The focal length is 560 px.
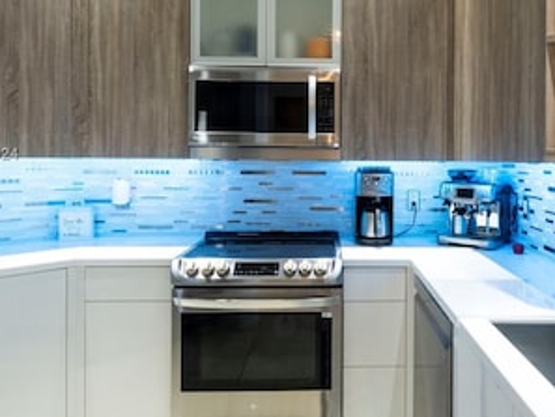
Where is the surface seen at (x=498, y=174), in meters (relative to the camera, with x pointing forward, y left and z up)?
(2.84, -1.18, 0.18)

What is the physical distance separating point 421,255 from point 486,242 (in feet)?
1.21

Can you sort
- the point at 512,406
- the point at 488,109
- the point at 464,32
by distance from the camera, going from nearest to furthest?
the point at 512,406
the point at 488,109
the point at 464,32

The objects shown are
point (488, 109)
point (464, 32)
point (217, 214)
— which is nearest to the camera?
point (488, 109)

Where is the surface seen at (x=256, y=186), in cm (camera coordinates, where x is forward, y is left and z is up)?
(308, 9, 13)

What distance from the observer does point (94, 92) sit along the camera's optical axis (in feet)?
9.10

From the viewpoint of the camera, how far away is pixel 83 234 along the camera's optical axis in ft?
9.90

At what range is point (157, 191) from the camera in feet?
10.2

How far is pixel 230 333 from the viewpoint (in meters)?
2.50

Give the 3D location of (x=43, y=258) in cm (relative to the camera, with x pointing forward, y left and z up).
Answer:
(262, 96, -20)

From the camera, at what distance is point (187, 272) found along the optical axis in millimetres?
2489

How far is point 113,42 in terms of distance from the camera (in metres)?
2.73

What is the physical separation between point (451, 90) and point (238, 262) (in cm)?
127

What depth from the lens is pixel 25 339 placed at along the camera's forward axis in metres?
2.55

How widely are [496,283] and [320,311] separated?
2.71 ft

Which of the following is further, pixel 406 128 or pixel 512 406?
pixel 406 128

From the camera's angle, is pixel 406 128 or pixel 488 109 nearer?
pixel 488 109

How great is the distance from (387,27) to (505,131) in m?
1.02

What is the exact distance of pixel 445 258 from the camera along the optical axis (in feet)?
7.80

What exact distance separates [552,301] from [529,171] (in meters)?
1.08

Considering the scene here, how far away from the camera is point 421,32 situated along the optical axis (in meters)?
2.56

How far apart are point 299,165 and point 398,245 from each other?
0.70 meters
